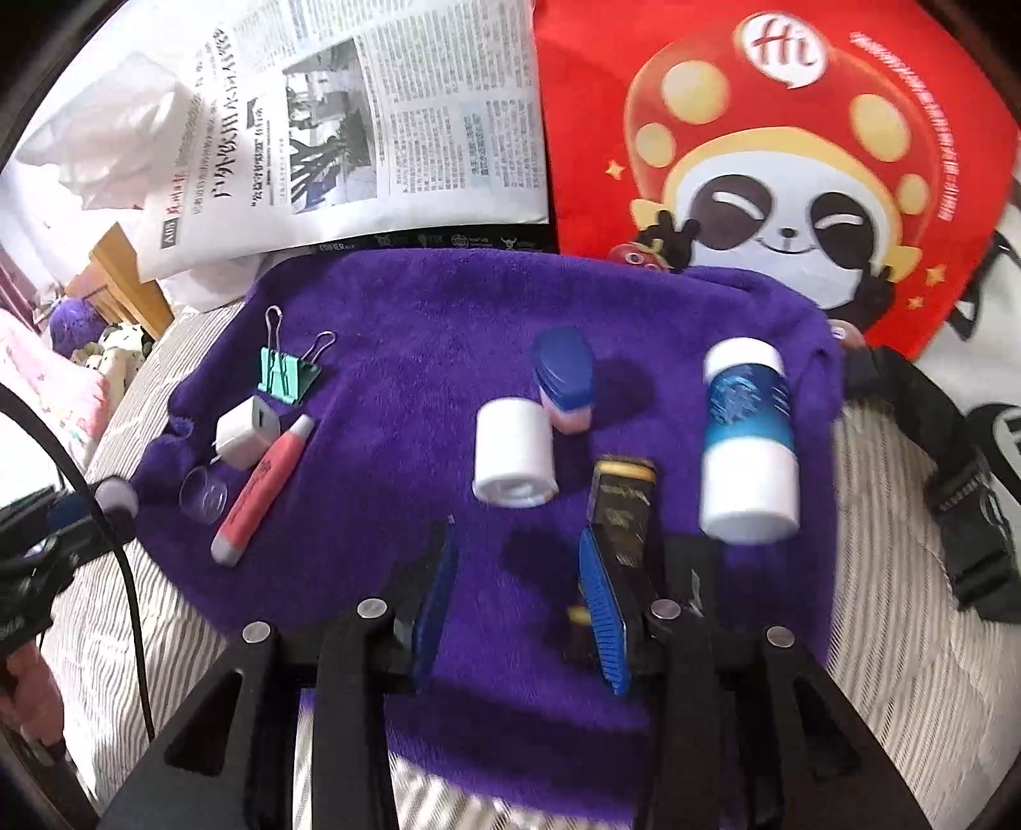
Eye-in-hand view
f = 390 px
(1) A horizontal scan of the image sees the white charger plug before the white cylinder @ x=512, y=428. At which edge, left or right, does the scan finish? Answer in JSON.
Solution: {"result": "right"}
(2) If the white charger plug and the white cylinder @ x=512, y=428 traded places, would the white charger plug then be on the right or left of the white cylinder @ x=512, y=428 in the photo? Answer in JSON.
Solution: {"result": "right"}
